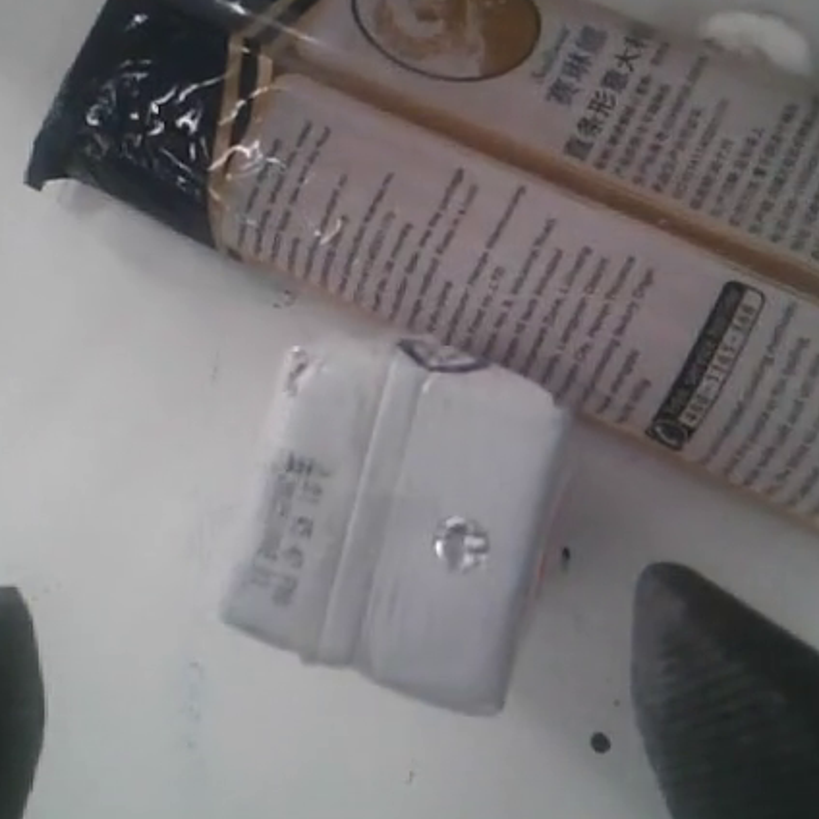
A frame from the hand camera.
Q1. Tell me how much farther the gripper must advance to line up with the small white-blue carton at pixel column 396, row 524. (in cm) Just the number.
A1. 1.7

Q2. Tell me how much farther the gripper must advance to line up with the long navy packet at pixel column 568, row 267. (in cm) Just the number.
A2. 9.6

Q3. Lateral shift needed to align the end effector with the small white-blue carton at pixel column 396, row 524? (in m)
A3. right 0.010

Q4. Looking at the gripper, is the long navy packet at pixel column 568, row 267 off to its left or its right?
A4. right

